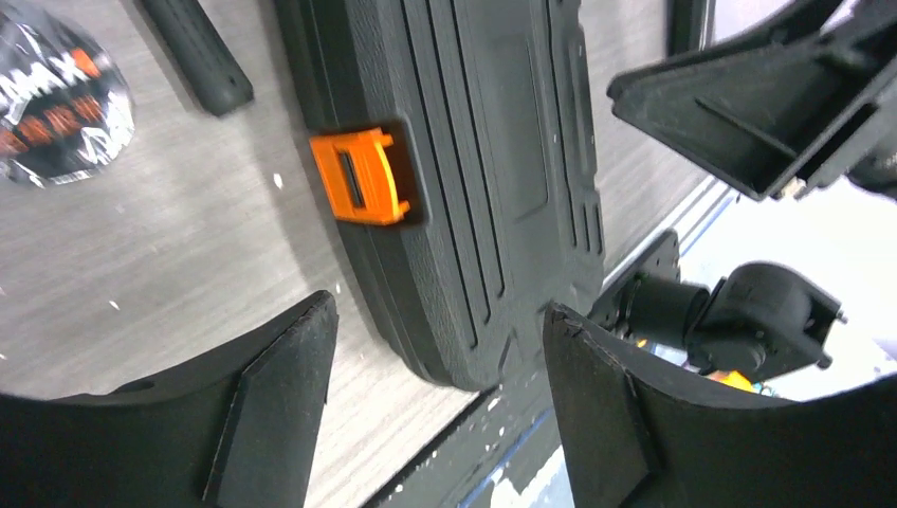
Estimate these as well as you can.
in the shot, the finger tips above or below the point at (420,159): Below
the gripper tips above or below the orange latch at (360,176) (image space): Below
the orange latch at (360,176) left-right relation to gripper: Left
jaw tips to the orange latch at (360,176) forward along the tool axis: 2in
